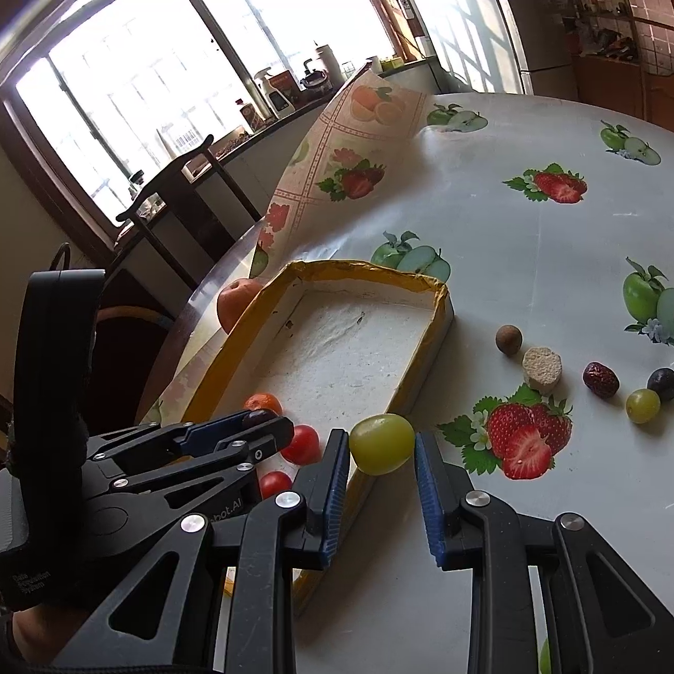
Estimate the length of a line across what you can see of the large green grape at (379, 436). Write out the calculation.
Physical size ≈ 2.3 cm
Endpoints: (371, 415), (393, 470)
Apparent size = √((393 - 371)² + (470 - 415)²) = 59 px
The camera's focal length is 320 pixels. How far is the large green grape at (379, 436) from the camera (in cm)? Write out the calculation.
Distance from the camera = focal length × physical size / apparent size = 320 × 2.3 / 59 = 12.5 cm
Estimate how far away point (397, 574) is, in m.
0.177
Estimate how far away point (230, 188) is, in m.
0.995
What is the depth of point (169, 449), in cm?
15.0
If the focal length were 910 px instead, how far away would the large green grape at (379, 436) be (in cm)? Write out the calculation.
Distance from the camera = focal length × physical size / apparent size = 910 × 2.3 / 59 = 35.5 cm
